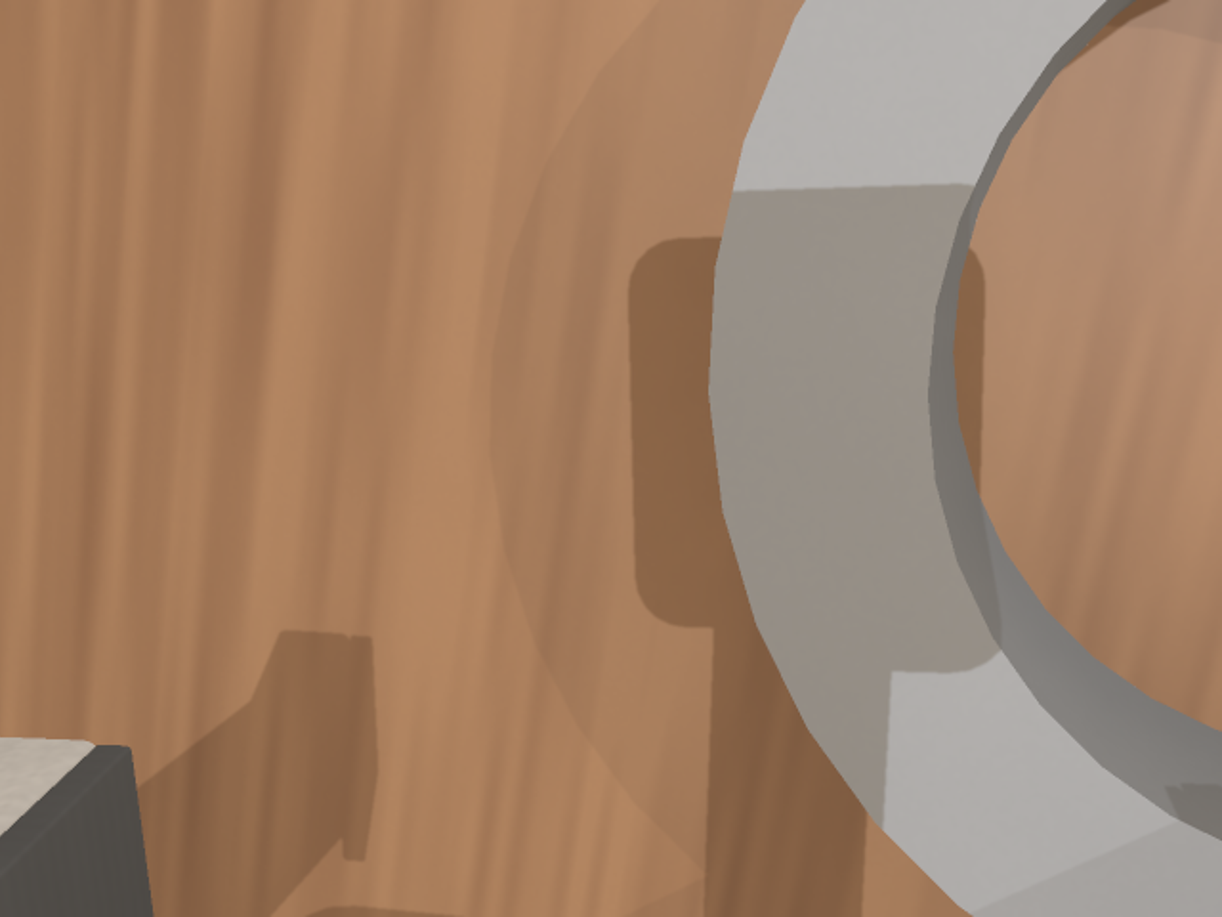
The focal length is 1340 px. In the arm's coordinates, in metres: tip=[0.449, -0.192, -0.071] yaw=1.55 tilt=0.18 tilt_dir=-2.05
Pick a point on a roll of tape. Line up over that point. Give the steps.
Roll of tape: at (932, 579)
Spot straight below the gripper: (871, 745)
Gap right in the picture: about 0.004 m
Gap up in the picture: about 0.014 m
Picture right, in the arm's axes = (cos(yaw), sin(yaw)) = (cos(1.55), sin(1.55)) = (0.021, 1.000)
Picture up, in the arm's axes = (-sin(yaw), cos(yaw)) = (-1.000, 0.021)
Move = gap right * picture right + gap up * picture up = 0.004 * (0.021, 1.000) + 0.014 * (-1.000, 0.021) = (-0.014, 0.004) m
Target = tip + move = (0.449, -0.192) + (-0.014, 0.004) = (0.435, -0.188) m
Distance to move = sqrt((-0.014)^2 + 0.004^2) = 0.015 m
Lined up already (within 0.02 m)? 0.015 < 0.02, so yes
